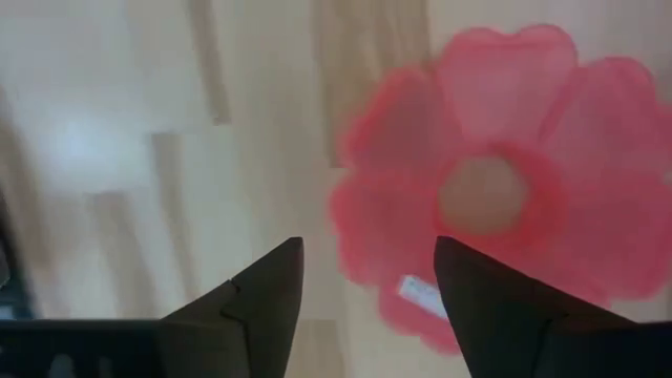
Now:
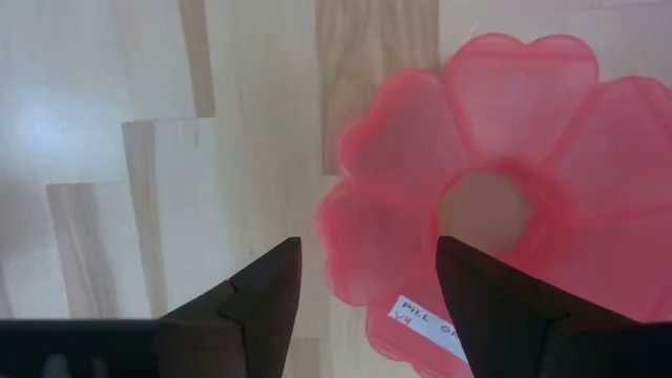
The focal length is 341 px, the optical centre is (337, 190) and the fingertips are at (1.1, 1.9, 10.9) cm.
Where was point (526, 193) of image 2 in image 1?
[520, 173]
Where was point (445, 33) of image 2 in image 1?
[435, 28]
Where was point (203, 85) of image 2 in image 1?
[217, 93]
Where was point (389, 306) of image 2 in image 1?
[397, 285]
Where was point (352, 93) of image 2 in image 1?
[352, 91]
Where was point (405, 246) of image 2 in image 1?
[410, 227]
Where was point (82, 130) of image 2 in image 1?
[111, 143]
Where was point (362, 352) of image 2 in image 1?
[375, 327]
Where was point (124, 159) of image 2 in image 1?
[151, 166]
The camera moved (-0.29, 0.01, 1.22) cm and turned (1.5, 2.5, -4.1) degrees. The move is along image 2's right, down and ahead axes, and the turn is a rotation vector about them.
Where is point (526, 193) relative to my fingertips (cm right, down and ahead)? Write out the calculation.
In image 1: (520, 173)
Lens distortion: small
With the camera's turn undone = (520, 173) rotated by (-1.5, -2.5, 4.1) degrees = (502, 195)
Shift in x = 502 - 526 = -24 px
Pixels from centre = 502 - 337 = 165 px
Depth = (focal length · move right - pixels from centre · move ahead) / shift = (341 · (-0.29) - 165 · 1.22) / (-24) = (-98.89 - 201.3) / (-24) = -300.19 / (-24) = 12.5 cm
Right of the camera = (x - centre x) · depth / focal length = (526 - 337) · 12.5 / 341 = 6.9 cm
Down from the camera = (y - centre y) · depth / focal length = (193 - 190) · 12.5 / 341 = 0.1 cm
From the fingertips = (right, down, depth) - fingertips = (6.9, 0.1, 12.5) - (1.1, 1.9, 10.9) = (5.8, -1.8, 1.6) cm
Between the fingers? no
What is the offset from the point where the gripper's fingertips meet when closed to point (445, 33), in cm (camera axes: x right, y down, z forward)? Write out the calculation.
In image 1: (435, 28)
Lens distortion: small
With the camera's turn undone = (435, 28) rotated by (-1.5, -2.5, 4.1) degrees = (429, 47)
Shift in x = 429 - 445 = -16 px
Pixels from centre = 429 - 337 = 92 px
Depth = (focal length · move right - pixels from centre · move ahead) / shift = (341 · (-0.29) - 92 · 1.22) / (-16) = (-98.89 - 112.24) / (-16) = -211.13 / (-16) = 13.2 cm
Right of the camera = (x - centre x) · depth / focal length = (445 - 337) · 13.2 / 341 = 4.2 cm
Down from the camera = (y - centre y) · depth / focal length = (33 - 190) · 13.2 / 341 = -6.1 cm
From the fingertips = (right, down, depth) - fingertips = (4.2, -6.1, 13.2) - (1.1, 1.9, 10.9) = (3.1, -8.0, 2.3) cm
Between the fingers? no
